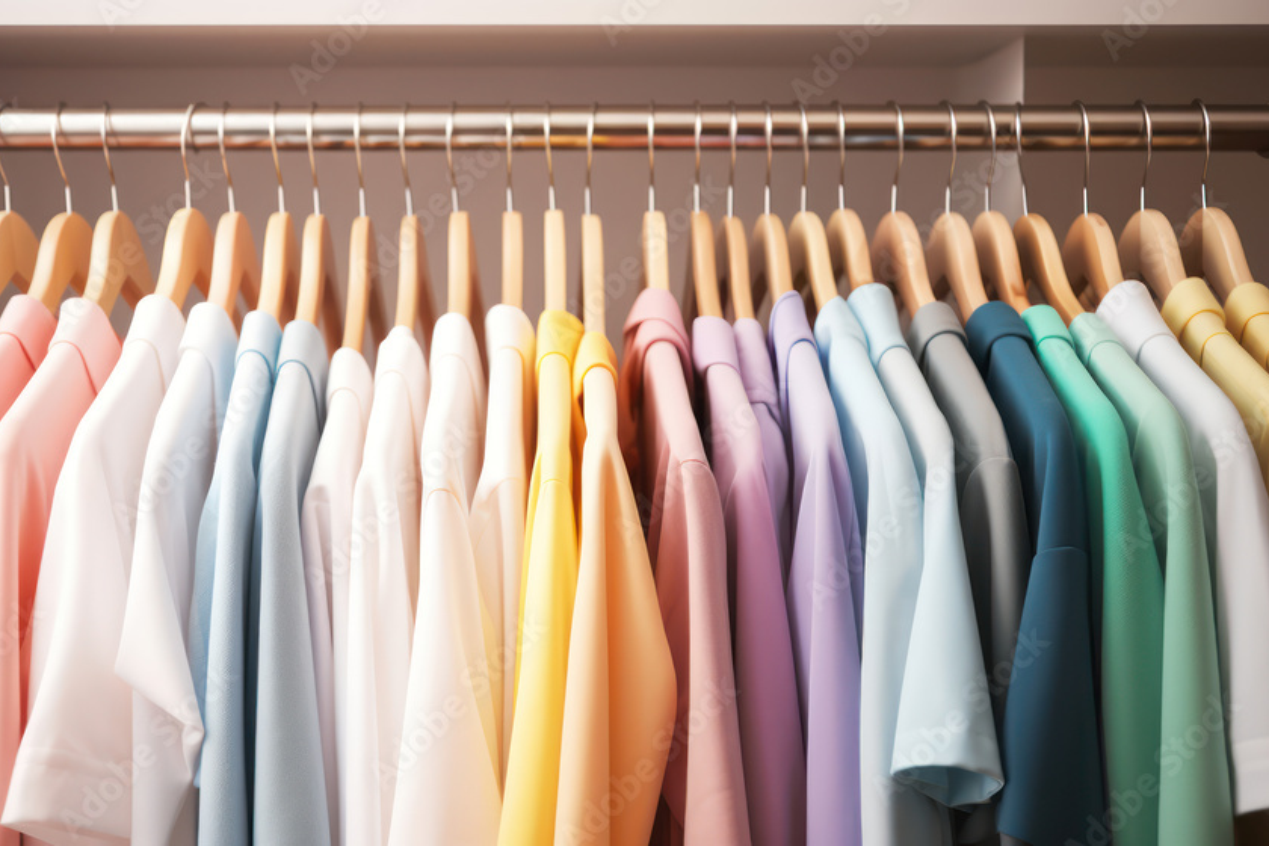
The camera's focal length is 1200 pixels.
Please determine how far apart the hanger hook located at column 1085, row 151 and the wooden hanger located at column 954, row 247 are.
a: 0.056 metres b: 0.029 metres c: 0.015 metres d: 0.108 metres
d
Compare the depth of the spot at pixel column 91, row 503 and the hanger hook located at column 1085, row 151; which is closer to the camera?
a: the spot at pixel column 91, row 503 b: the hanger hook located at column 1085, row 151
a
which one is more distant the spot at pixel column 355, row 435 or the wooden hanger located at column 954, row 247
a: the spot at pixel column 355, row 435 b: the wooden hanger located at column 954, row 247
b
does the spot at pixel column 620, row 129 sit further than 0.3 metres away from the lens
a: No b: Yes
b
What distance separates the spot at pixel column 272, row 86 from the camera?
a: 0.492 metres b: 0.956 metres
b
